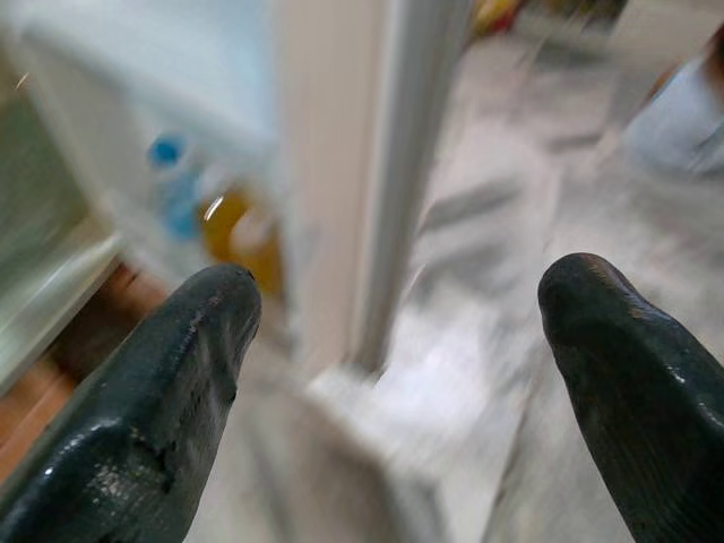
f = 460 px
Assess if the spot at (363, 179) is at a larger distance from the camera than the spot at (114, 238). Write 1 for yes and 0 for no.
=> 0
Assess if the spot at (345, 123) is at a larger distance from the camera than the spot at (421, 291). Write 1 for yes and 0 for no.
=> 0
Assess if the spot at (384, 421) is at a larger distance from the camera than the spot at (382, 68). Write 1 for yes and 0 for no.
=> 1
